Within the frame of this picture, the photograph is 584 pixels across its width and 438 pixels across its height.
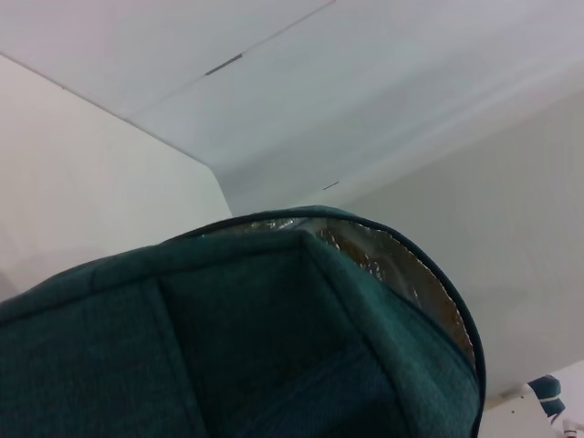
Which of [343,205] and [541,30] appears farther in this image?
[343,205]

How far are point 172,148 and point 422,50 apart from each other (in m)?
0.346

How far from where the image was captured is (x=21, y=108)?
0.421m

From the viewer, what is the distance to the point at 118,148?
1.816 ft

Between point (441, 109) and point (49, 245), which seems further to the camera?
point (441, 109)

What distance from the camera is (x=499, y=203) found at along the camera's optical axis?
136.6 cm

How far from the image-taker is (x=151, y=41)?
48.3 centimetres

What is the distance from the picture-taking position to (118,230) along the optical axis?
482 millimetres

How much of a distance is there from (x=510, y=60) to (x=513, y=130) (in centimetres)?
49.6

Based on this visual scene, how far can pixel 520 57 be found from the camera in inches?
35.51

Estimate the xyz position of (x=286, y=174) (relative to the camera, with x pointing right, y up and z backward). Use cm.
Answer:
(-0.1, 8.6, -101.4)

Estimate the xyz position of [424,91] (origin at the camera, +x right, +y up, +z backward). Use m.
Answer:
(0.217, 0.204, -0.876)

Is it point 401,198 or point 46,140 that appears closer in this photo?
point 46,140

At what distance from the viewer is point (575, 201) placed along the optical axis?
1.335m

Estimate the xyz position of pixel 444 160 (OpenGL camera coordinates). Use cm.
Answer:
(39.4, 15.3, -138.9)

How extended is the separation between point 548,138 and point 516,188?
0.139 meters

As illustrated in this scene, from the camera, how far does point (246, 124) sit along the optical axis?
0.734 m

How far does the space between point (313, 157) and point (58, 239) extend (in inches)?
24.84

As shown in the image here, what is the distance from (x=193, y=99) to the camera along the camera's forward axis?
2.015 feet

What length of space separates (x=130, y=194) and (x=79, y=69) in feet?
0.398

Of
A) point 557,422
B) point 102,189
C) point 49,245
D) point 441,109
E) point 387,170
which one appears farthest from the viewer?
point 557,422

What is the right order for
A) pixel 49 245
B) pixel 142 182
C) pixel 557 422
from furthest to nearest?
pixel 557 422
pixel 142 182
pixel 49 245

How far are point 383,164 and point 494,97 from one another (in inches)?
10.35
